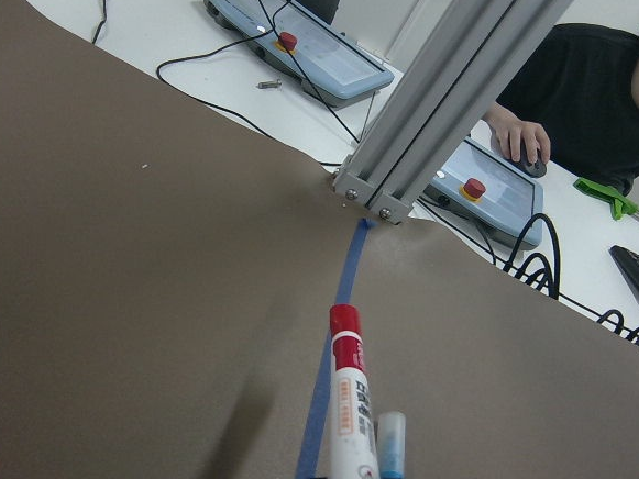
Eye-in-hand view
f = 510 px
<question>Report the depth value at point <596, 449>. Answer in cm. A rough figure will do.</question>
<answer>approximately 37 cm</answer>
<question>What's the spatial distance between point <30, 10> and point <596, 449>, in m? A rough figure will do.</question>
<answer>approximately 0.55 m</answer>
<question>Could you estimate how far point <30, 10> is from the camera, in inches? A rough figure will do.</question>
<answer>approximately 16 in</answer>
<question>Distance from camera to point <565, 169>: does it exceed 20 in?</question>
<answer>yes</answer>
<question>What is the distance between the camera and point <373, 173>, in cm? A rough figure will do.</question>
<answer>approximately 41 cm</answer>
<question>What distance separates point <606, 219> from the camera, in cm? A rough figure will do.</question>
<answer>approximately 104 cm</answer>
